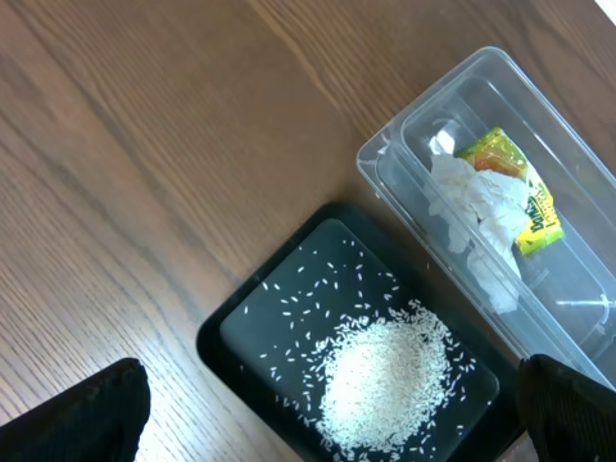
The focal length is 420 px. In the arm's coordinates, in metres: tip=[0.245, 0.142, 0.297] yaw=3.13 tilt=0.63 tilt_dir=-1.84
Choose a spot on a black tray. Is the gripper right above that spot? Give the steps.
Black tray: at (245, 333)
Where the gripper would land: (269, 315)
Gap right in the picture: about -0.023 m
Gap up in the picture: about -0.016 m
Picture right, in the arm's axes = (cos(yaw), sin(yaw)) = (cos(3.13), sin(3.13)) = (-1.000, 0.012)
Picture up, in the arm's axes = (-sin(yaw), cos(yaw)) = (-0.012, -1.000)
Move = gap right * picture right + gap up * picture up = -0.023 * (-1.000, 0.012) + (-0.016) * (-0.012, -1.000) = (0.023, 0.016) m
New position = tip + move = (0.245, 0.142) + (0.023, 0.016) = (0.268, 0.158) m
Distance to move = sqrt(0.023^2 + 0.016^2) = 0.028 m
Lined up (within 0.02 m)? 0.028 >= 0.02, so no
